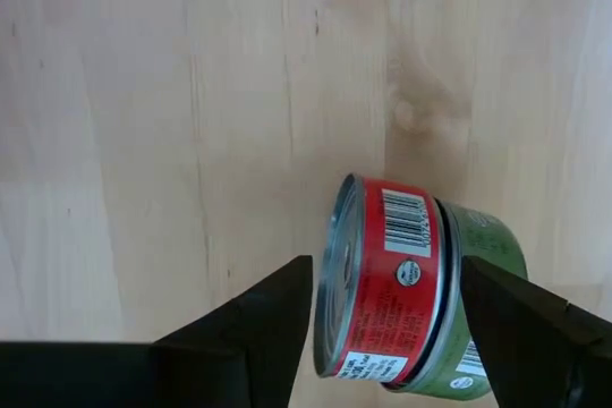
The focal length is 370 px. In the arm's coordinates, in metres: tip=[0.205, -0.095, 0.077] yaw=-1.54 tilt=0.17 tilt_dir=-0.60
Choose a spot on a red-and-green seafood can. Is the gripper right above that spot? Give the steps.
Red-and-green seafood can: at (405, 288)
Going straight down, the gripper lands at: (387, 265)
Offset right in the image ≈ 0.005 m
Offset up in the image ≈ -0.007 m
Image right, in the arm's axes = (cos(yaw), sin(yaw)) = (cos(-1.54), sin(-1.54)) = (0.031, -1.000)
Image up, in the arm's axes = (-sin(yaw), cos(yaw)) = (1.000, 0.031)
Move = offset right * image right + offset up * image up = 0.005 * (0.031, -1.000) + (-0.007) * (1.000, 0.031) = (-0.007, -0.005) m
Goal = tip + move = (0.205, -0.095) + (-0.007, -0.005) = (0.198, -0.100) m
Length of the move = sqrt((-0.007)^2 + (-0.005)^2) = 0.009 m
Lined up (within 0.02 m)? 0.009 < 0.02, so yes
